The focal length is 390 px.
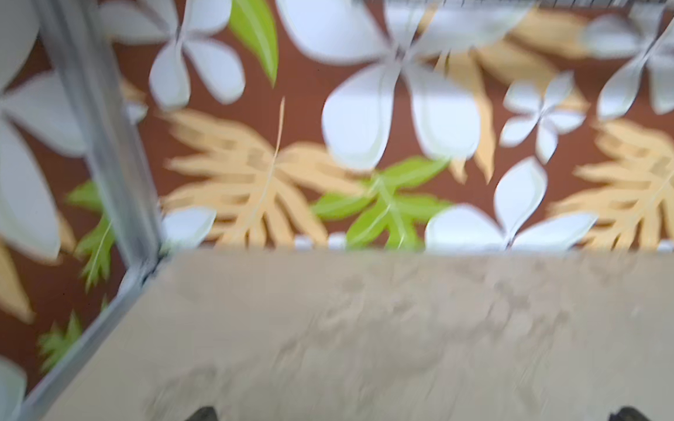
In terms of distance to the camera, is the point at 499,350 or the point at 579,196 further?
the point at 579,196

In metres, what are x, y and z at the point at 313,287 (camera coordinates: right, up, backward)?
(-0.022, -0.081, -0.452)

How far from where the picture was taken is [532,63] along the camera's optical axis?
1.300ft

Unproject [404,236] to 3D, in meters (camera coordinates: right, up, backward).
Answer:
(0.093, -0.033, -0.522)

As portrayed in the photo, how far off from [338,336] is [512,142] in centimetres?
28.4

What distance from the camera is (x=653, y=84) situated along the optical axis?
38.2 cm

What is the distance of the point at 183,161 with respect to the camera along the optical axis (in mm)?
520

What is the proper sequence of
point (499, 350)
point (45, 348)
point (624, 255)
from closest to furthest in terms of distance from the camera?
point (499, 350), point (45, 348), point (624, 255)

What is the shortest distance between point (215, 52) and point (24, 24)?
15.3cm

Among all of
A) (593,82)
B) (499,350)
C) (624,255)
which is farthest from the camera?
(624,255)

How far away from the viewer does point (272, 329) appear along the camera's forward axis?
1.333ft

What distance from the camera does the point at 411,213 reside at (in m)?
0.50

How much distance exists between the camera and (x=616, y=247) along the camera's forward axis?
47.9cm

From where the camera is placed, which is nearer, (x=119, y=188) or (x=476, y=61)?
(x=476, y=61)

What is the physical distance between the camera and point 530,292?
40.5cm

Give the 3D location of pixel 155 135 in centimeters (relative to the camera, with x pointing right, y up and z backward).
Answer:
(-20.3, 8.1, -50.9)

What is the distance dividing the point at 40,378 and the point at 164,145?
0.800 ft

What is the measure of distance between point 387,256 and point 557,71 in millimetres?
281

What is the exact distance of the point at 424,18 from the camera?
397mm

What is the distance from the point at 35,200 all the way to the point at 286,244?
0.25m

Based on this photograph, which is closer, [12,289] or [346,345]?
[346,345]

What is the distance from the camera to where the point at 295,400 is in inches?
13.21

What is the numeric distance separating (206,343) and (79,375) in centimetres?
9.8
